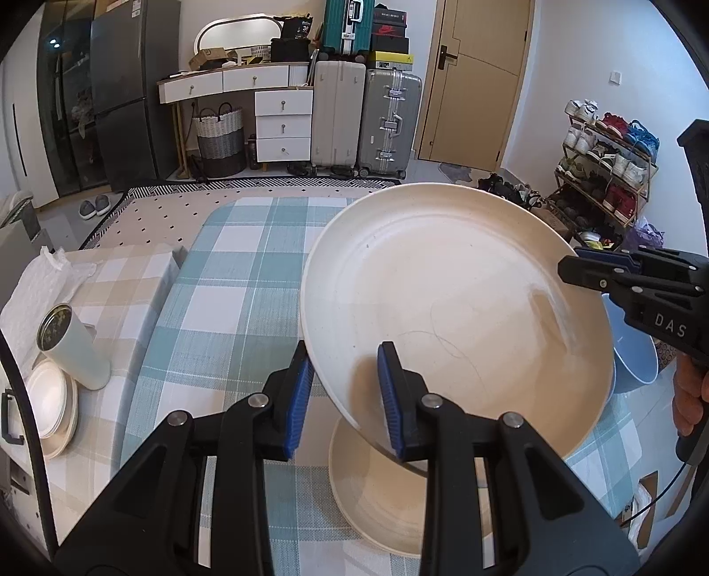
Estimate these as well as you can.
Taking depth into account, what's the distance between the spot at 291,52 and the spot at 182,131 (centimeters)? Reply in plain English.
The spot at 291,52 and the spot at 182,131 are 92.8 centimeters apart.
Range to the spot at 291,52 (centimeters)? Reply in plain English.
The spot at 291,52 is at a depth of 115.5 centimeters.
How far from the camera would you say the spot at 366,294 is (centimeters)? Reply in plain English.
From the lens, the spot at 366,294 is about 15.2 centimeters away.
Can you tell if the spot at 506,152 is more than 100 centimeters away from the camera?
yes
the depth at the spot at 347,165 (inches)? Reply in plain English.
The camera is separated from the spot at 347,165 by 65.6 inches.
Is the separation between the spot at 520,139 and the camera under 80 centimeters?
no
